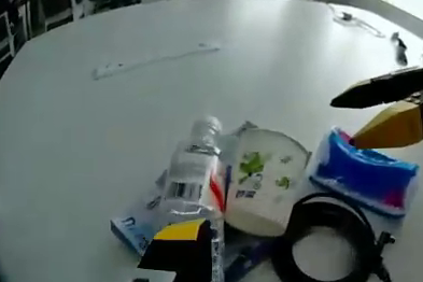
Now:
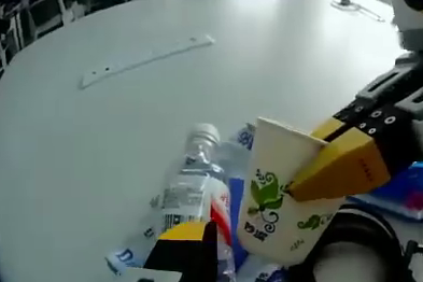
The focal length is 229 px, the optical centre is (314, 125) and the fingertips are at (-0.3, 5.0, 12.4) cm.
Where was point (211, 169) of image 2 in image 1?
[213, 151]
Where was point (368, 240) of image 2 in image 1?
[342, 227]
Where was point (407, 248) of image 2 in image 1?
[380, 238]
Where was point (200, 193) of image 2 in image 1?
[204, 167]
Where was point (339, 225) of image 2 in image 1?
[317, 211]
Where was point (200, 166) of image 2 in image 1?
[204, 148]
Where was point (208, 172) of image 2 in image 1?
[210, 153]
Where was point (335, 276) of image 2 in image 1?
[312, 256]
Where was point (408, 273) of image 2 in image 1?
[379, 260]
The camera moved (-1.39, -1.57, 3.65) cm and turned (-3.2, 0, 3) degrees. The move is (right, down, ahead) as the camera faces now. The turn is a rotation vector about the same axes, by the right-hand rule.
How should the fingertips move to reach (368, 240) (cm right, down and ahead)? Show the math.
In image 1: (342, 227)
Lens distortion: too large to triangulate
Depth by eye ≈ 19.7 cm
Right of the camera ≈ 5.3 cm
Down from the camera ≈ 11.1 cm
From the fingertips = (right, down, depth) - fingertips = (5.3, 11.1, 19.7) - (-0.3, 5.0, 12.4) = (5.6, 6.1, 7.3) cm
Would closing now pinch that exact spot? no
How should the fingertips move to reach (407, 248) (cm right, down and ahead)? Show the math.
In image 1: (380, 238)
Lens distortion: too large to triangulate
Depth by eye ≈ 19.0 cm
Right of the camera ≈ 9.3 cm
Down from the camera ≈ 12.2 cm
From the fingertips = (right, down, depth) - fingertips = (9.3, 12.2, 19.0) - (-0.3, 5.0, 12.4) = (9.6, 7.2, 6.6) cm
Would closing now pinch that exact spot? no
